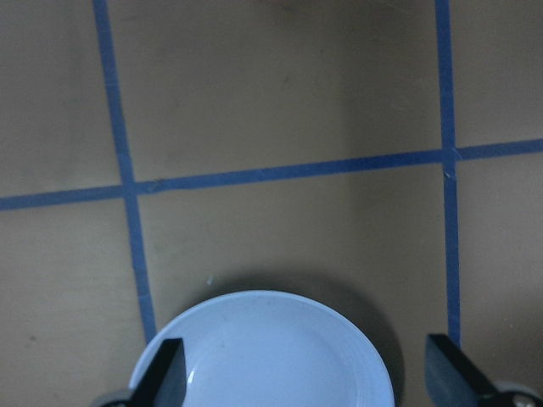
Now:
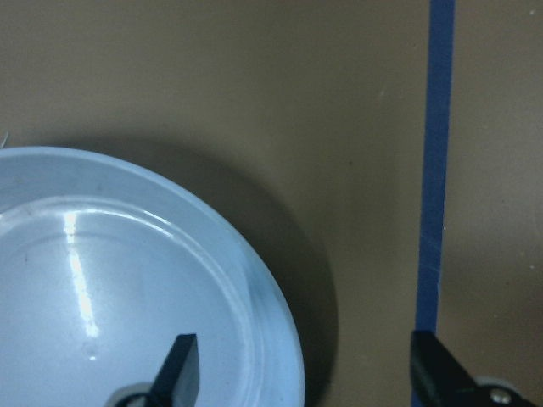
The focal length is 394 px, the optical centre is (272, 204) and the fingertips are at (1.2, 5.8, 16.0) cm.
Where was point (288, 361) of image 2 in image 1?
[382, 389]
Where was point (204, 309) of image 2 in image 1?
[328, 366]
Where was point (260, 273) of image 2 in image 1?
[365, 345]
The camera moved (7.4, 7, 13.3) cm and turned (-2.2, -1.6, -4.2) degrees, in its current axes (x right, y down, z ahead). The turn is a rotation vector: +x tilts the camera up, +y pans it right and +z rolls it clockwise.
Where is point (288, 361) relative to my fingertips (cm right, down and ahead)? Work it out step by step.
Same point in image 1: (382, 389)
Lens distortion: small
Corrected for the turn = (382, 389) rotated by (2.2, 1.6, 4.2) degrees = (379, 380)
Shift in x = 379 - 288 = 91 px
Pixels from centre = 379 - 272 = 107 px
Depth = (focal length * move right - pixels from centre * move ahead) / shift = (394 * 7.4 - 107 * 13.3) / 91 = (2915.6 - 1423.1) / 91 = 1492.5 / 91 = 16.4 cm
Right of the camera = (x - centre x) * depth / focal length = (288 - 272) * 16.4 / 394 = 0.7 cm
Down from the camera = (y - centre y) * depth / focal length = (361 - 204) * 16.4 / 394 = 6.5 cm
From the fingertips = (right, down, depth) - fingertips = (0.7, 6.5, 16.4) - (1.2, 5.8, 16.0) = (-0.5, 0.7, 0.4) cm
Would closing now pinch that exact spot? yes
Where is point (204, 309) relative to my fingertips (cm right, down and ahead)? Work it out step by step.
Same point in image 1: (328, 366)
Lens distortion: small
Corrected for the turn = (328, 366) rotated by (2.2, 1.6, 4.2) degrees = (327, 353)
Shift in x = 327 - 204 = 123 px
Pixels from centre = 327 - 272 = 55 px
Depth = (focal length * move right - pixels from centre * move ahead) / shift = (394 * 7.4 - 55 * 13.3) / 123 = (2915.6 - 731.5) / 123 = 2184.1 / 123 = 17.8 cm
Right of the camera = (x - centre x) * depth / focal length = (204 - 272) * 17.8 / 394 = -3.1 cm
Down from the camera = (y - centre y) * depth / focal length = (309 - 204) * 17.8 / 394 = 4.7 cm
From the fingertips = (right, down, depth) - fingertips = (-3.1, 4.7, 17.8) - (1.2, 5.8, 16.0) = (-4.3, -1.1, 1.8) cm
Would closing now pinch that exact spot? no
